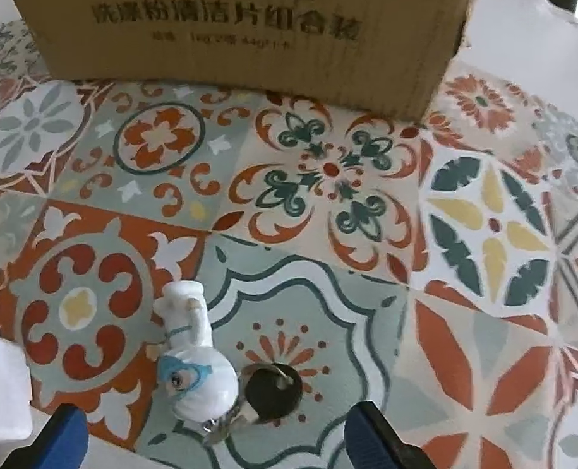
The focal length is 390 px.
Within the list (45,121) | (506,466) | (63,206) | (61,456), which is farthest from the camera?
(45,121)

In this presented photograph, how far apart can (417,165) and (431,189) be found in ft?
0.05

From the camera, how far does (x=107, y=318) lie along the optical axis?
15.1 cm

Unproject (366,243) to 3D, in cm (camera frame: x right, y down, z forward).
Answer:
(3.5, 0.4, 17.5)

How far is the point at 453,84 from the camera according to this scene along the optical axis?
0.24m

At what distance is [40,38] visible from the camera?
18.0 cm

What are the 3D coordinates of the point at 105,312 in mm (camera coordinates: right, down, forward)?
(-78, 32, 152)

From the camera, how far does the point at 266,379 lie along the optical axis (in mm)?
144

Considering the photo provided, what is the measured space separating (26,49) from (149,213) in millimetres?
222

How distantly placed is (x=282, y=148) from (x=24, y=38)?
0.867 feet

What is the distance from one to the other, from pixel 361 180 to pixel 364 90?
5.0 centimetres

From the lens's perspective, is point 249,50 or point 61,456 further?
point 249,50

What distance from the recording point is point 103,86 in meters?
0.22

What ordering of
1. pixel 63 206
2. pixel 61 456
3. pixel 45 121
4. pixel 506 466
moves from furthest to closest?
pixel 45 121 → pixel 63 206 → pixel 506 466 → pixel 61 456

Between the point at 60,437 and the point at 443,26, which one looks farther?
the point at 443,26

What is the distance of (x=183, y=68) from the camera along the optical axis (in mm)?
201

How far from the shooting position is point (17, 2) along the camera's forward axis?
0.15 metres

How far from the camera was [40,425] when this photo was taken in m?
0.13

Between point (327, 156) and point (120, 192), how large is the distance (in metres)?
0.10

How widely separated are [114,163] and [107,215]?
0.03 m

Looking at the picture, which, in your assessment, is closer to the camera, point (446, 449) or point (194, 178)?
point (446, 449)

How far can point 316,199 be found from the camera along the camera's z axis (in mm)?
183

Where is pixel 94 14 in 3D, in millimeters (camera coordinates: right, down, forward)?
(-94, -124, 165)
